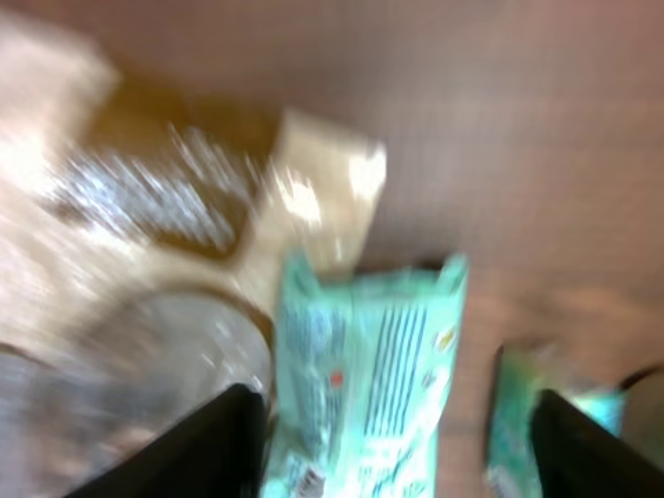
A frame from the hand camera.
the teal packet @ x=367, y=329 lateral displacement:
left 0.9 cm
